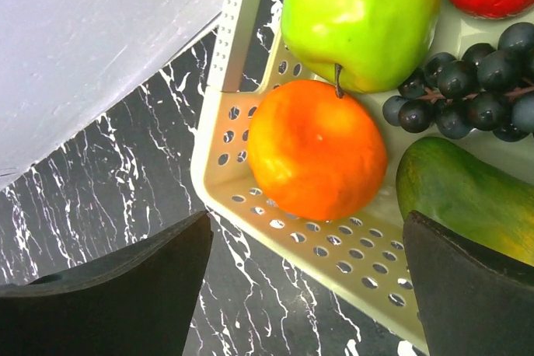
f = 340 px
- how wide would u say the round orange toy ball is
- About 3 inches, judging by the image.
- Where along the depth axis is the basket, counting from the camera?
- Somewhere near 7 inches.
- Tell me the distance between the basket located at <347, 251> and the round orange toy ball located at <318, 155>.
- ~2 inches
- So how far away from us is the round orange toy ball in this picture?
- 7 inches or so.
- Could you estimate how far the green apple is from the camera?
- Approximately 6 inches.
